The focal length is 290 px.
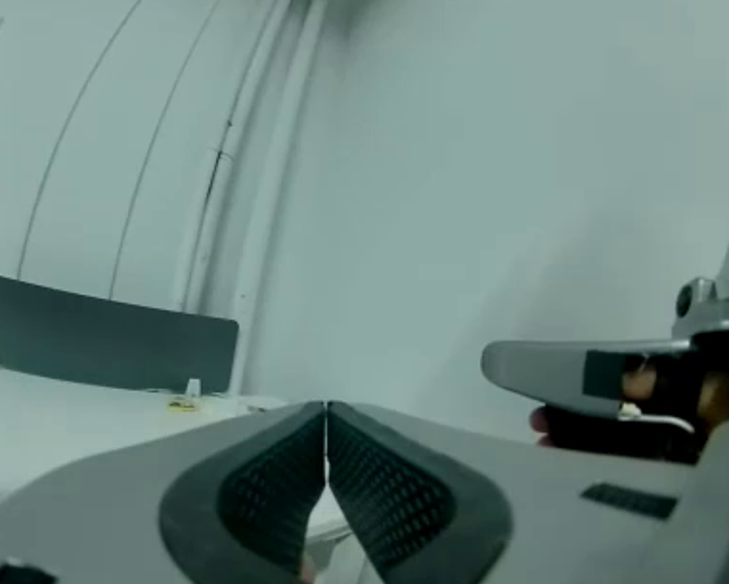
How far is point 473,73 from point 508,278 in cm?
60.2

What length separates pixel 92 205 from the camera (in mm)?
616

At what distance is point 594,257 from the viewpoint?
462mm

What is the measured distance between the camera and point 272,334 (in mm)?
1055

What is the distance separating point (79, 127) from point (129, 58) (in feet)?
1.013

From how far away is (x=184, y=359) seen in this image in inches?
29.00

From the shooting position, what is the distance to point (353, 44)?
117.3cm

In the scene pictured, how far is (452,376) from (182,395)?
74.4cm

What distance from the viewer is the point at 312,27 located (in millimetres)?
1007

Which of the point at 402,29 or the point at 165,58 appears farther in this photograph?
the point at 402,29

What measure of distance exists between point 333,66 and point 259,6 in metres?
0.453

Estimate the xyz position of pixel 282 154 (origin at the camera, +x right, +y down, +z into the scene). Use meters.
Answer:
(-0.293, -0.502, 0.947)

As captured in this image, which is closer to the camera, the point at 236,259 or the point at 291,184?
the point at 236,259

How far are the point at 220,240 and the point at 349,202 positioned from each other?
1.557ft

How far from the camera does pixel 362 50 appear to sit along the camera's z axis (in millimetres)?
1102

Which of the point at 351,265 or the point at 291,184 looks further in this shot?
the point at 291,184

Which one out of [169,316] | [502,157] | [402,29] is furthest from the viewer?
[402,29]

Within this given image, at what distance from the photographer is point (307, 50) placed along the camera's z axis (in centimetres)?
99.6

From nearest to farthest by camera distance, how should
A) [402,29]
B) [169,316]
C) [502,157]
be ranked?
[502,157], [169,316], [402,29]

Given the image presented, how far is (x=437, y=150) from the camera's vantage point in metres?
0.754

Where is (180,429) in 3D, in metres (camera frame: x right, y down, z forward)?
(-0.415, 0.331, 0.562)

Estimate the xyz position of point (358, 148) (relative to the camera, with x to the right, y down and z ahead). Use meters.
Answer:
(-0.014, -0.544, 1.015)

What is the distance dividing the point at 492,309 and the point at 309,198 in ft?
2.761
